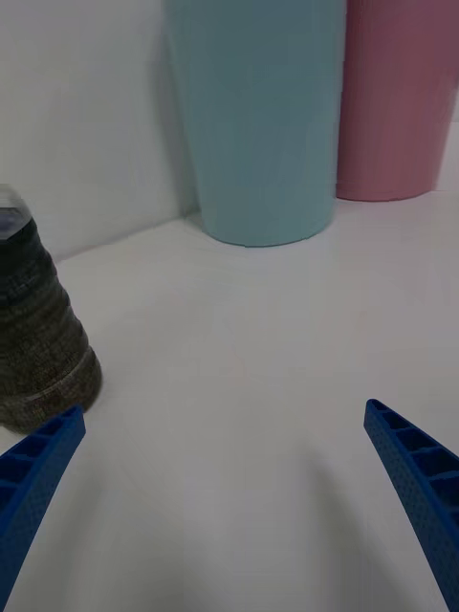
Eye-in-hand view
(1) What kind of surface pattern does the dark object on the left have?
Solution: Horizontal ridges or bands
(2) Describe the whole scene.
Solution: Two blue gripper fingers reach in from the lower corners over a plain white surface. A dark, ridged, roughly cylindrical object stands at the left, and a large light teal container and a pink one stand at the back. A pale wall is behind them.
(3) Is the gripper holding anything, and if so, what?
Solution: No, it isn't holding anything
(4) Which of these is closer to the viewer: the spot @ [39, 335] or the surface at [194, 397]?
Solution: The spot @ [39, 335], I think.
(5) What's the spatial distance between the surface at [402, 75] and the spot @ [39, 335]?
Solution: Approximately 39.4 centimetres.
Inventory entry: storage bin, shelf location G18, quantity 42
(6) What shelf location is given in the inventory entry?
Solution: G18
